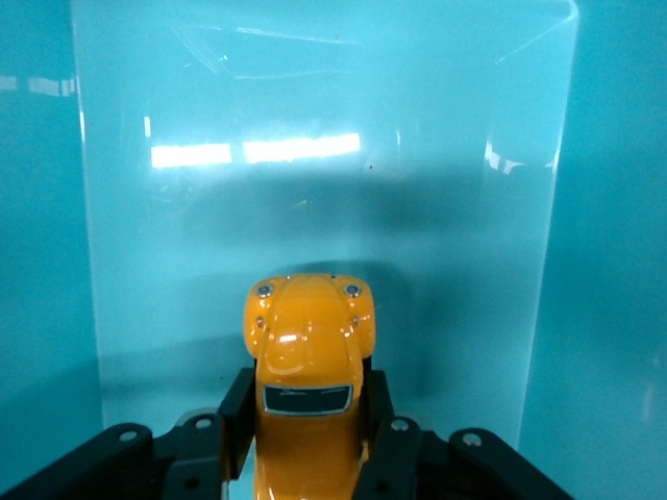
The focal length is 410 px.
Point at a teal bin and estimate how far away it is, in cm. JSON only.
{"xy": [456, 155], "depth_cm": 19.0}
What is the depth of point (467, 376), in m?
0.210
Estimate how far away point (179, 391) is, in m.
0.207
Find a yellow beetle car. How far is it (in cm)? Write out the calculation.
Pixel: (309, 323)
Edge pixels: (256, 386), (361, 386)
Apparent size = 361 - 256 = 105 px
Physical size ≈ 3.5 cm
Depth = focal length × physical size / apparent size = 410 × 3.5 / 105 = 13.7 cm
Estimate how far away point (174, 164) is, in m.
0.187
